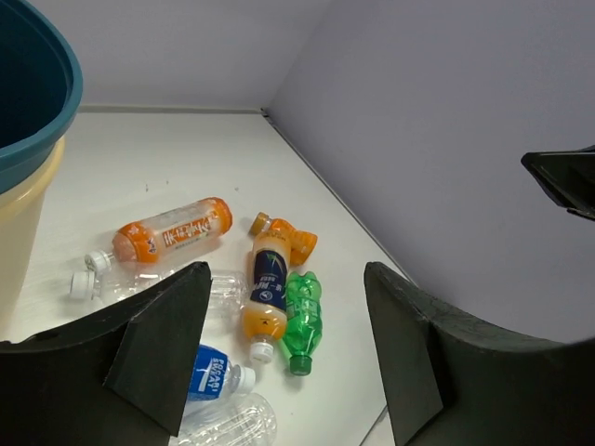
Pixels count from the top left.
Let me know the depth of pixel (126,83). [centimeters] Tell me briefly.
Pixel (126,83) sits 68 cm from the camera.
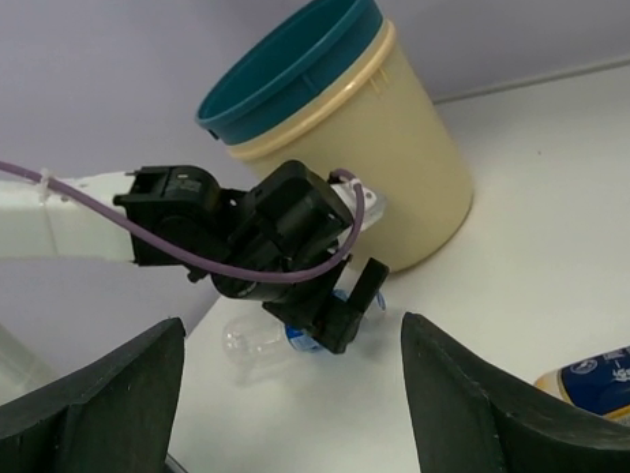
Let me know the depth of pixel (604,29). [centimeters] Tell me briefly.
Pixel (604,29) sits 71 cm from the camera.
